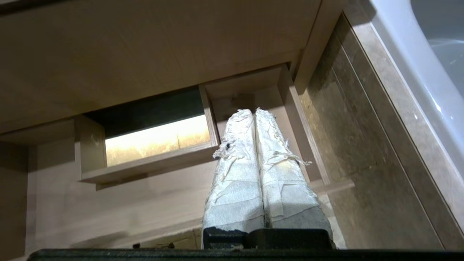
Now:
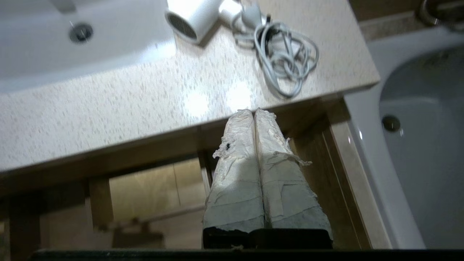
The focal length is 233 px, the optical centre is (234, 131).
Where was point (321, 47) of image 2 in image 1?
out of view
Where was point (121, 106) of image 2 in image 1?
out of view
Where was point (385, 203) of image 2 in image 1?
[432, 98]
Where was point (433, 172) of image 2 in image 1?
out of view
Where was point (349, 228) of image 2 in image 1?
[385, 152]
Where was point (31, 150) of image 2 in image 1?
out of view
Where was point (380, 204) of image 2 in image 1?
[424, 102]
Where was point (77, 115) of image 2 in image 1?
out of view
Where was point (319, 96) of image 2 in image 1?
out of view
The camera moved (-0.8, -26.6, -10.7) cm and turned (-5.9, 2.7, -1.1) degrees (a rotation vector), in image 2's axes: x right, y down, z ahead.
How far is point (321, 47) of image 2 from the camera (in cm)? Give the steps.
Match in image 1: out of view, so can't triangulate
Depth ≈ 38.4 cm
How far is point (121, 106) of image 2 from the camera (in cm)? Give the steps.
Match in image 1: out of view, so can't triangulate
Depth ≈ 36.6 cm
